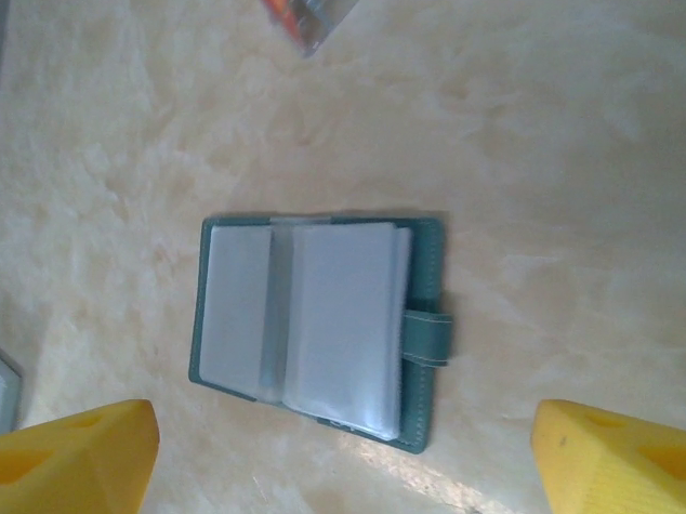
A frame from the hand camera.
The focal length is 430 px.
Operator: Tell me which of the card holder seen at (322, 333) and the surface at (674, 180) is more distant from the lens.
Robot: card holder seen at (322, 333)
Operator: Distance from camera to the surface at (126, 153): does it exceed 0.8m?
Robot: No.
